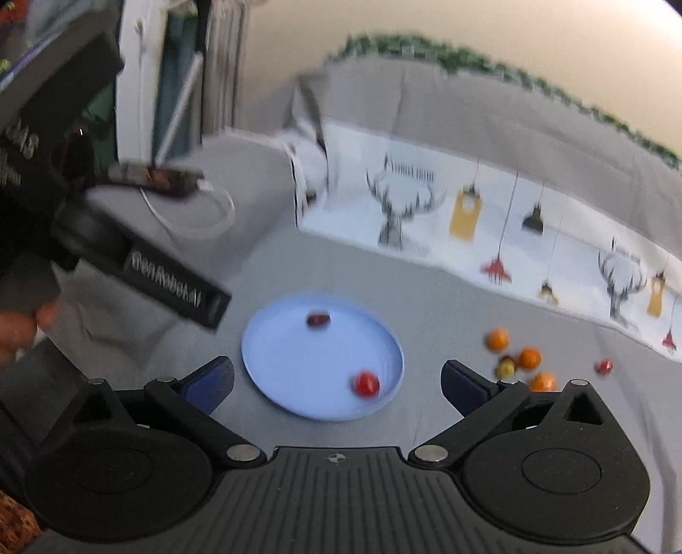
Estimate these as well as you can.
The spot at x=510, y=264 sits 66cm from the camera.
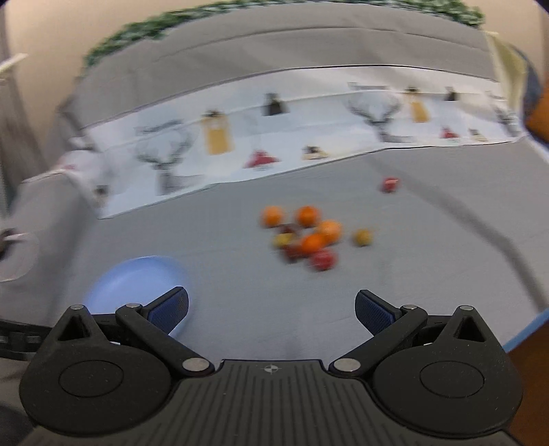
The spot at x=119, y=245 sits 49cm from the camera.
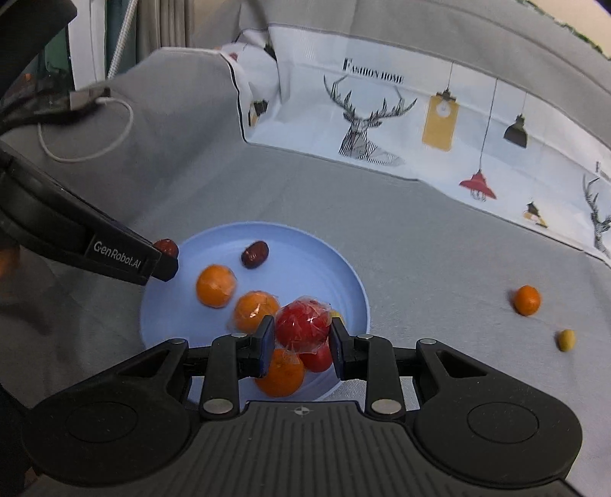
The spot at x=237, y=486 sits 3cm from the camera.
